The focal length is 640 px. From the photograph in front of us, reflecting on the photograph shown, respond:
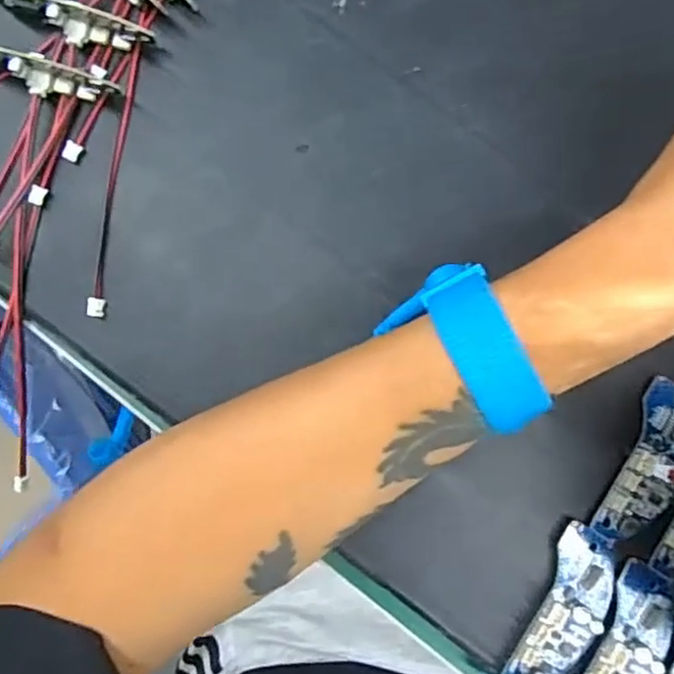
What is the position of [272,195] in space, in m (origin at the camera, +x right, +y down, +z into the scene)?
(-0.027, -0.058, 0.258)

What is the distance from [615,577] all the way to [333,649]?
23.3 centimetres

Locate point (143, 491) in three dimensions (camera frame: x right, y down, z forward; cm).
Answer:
(-6.1, 4.8, 20.7)

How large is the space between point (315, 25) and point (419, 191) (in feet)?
0.272

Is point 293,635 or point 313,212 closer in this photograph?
point 313,212

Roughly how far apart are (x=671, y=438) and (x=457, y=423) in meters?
0.113

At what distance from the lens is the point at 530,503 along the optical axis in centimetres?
25.9

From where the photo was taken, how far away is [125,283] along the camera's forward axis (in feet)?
0.840

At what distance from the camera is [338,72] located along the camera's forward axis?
0.851ft

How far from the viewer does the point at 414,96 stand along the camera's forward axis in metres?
0.259

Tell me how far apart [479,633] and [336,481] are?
10.7 cm

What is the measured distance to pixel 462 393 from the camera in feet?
0.605

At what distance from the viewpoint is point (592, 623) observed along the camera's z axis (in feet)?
0.813

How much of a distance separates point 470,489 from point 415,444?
78 mm

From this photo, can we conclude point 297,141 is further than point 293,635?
No

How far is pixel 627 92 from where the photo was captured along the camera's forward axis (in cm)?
25.3

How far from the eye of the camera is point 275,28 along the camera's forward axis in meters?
0.259

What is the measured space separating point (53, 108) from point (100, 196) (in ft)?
0.139

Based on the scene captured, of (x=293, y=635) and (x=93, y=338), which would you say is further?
(x=293, y=635)

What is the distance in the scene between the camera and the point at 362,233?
25.6 cm

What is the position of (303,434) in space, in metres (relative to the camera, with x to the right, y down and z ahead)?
(-0.010, 0.029, 0.197)
